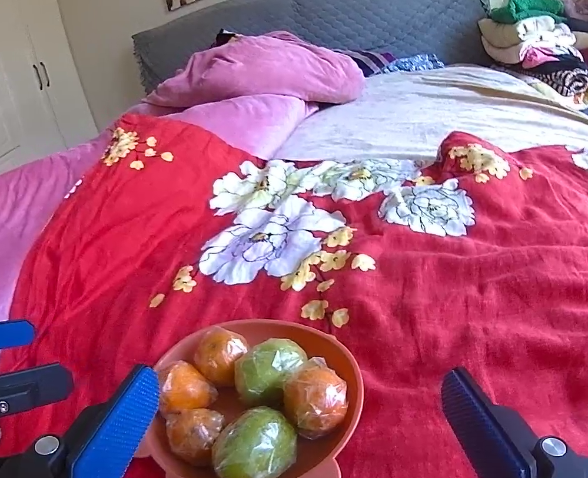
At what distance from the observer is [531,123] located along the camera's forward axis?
0.612m

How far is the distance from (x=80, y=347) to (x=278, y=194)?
318 mm

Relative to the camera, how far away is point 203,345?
0.799 feet

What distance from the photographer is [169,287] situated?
351 mm

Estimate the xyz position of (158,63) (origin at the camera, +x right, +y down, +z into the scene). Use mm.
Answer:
(-860, -1132, 2000)

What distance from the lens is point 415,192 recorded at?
1.256ft

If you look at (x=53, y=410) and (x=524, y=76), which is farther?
(x=524, y=76)

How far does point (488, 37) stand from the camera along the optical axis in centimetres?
144.3

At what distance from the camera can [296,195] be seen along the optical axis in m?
0.466

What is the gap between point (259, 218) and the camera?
17.77 inches

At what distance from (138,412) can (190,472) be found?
12.2cm

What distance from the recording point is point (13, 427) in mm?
213

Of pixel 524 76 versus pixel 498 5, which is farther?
pixel 498 5

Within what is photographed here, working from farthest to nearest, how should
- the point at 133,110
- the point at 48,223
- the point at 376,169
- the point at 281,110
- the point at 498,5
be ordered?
the point at 498,5
the point at 133,110
the point at 281,110
the point at 376,169
the point at 48,223

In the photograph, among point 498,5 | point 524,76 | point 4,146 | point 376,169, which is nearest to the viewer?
point 376,169

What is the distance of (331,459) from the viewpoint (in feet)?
0.533

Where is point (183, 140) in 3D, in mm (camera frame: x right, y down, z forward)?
(-165, -149, 511)

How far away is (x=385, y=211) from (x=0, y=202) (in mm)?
521

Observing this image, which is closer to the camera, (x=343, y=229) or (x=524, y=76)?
(x=343, y=229)

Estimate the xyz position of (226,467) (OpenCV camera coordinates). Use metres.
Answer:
(-0.035, 0.115, 0.154)

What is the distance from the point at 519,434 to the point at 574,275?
22.4cm

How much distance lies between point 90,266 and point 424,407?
38.9 cm

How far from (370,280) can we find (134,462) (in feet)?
0.741
